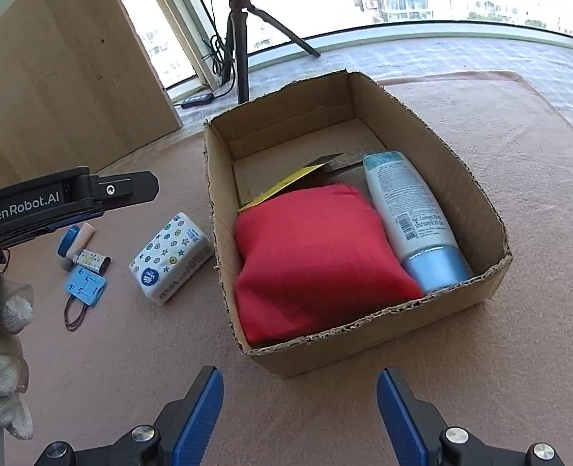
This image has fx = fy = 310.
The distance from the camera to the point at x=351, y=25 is 20.3 inches.
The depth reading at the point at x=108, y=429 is 8.3 inches.
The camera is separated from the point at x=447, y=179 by 8.2 inches.
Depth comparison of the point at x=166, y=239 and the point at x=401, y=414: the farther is the point at x=166, y=239.
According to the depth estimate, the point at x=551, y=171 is 9.3 inches from the camera.
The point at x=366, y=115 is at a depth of 12.5 inches.
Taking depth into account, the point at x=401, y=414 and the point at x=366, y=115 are 12.1 inches apart.
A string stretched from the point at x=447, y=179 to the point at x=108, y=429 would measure 14.0 inches.
